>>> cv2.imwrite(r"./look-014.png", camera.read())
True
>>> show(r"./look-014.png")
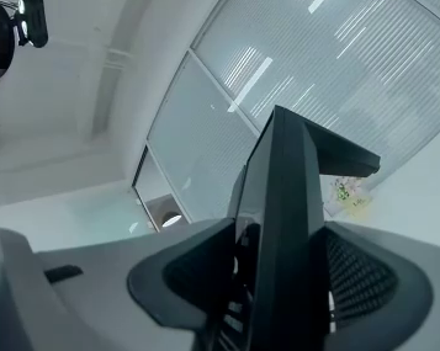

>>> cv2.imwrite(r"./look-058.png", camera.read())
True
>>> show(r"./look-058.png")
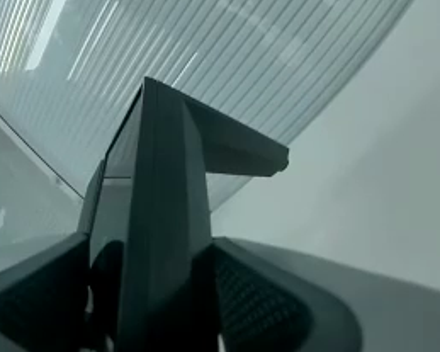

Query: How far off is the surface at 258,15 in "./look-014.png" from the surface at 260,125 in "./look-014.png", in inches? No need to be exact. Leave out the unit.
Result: 26
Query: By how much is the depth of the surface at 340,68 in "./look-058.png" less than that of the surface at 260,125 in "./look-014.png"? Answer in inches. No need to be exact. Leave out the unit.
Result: 20
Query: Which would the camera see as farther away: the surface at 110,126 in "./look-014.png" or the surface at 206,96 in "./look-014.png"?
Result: surface at 110,126 in "./look-014.png"
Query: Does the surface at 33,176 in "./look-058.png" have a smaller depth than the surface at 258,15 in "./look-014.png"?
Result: yes
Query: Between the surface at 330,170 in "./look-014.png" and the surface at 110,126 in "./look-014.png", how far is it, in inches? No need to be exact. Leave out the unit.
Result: 118
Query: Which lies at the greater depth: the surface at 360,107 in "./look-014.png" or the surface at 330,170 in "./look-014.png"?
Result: surface at 360,107 in "./look-014.png"
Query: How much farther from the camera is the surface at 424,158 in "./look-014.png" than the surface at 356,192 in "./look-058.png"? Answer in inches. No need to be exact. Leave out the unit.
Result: 3
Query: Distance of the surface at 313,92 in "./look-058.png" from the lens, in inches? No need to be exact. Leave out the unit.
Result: 19
